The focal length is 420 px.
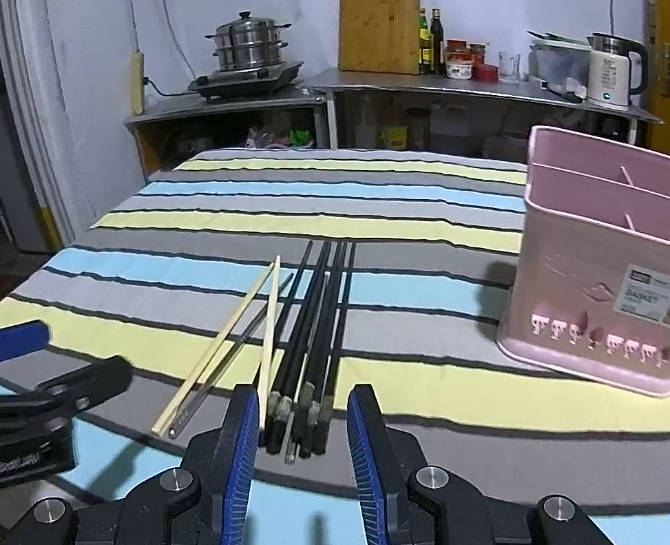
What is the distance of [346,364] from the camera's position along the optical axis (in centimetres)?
27.7

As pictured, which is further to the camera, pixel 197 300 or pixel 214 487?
pixel 197 300

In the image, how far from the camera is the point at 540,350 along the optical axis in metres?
0.263

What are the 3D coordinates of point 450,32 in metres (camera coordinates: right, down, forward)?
(0.467, -0.934, 1.425)

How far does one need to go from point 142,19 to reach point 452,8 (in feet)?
3.903

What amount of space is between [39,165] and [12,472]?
1.440m

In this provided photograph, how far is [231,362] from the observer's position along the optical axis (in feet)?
0.932

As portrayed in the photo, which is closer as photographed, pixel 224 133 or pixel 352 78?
pixel 352 78

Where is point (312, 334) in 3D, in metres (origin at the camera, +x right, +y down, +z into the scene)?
(-0.016, 0.044, 0.300)

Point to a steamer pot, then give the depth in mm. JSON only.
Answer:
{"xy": [251, 43], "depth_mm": 1304}

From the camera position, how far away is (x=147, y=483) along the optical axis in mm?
71

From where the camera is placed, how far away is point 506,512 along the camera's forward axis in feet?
0.229

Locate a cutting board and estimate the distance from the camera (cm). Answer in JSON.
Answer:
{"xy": [379, 19], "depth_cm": 141.4}

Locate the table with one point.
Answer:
(544, 491)

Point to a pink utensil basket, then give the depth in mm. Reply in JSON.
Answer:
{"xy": [623, 271], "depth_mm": 208}

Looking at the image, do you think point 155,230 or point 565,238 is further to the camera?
point 155,230

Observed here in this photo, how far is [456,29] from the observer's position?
4.643 feet

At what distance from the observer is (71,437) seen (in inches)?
4.82

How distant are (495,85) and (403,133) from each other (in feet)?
1.353

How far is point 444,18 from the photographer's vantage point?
1.402 metres

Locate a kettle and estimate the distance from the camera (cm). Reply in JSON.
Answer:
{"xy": [613, 71], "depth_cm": 97.9}

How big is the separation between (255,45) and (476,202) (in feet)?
3.854
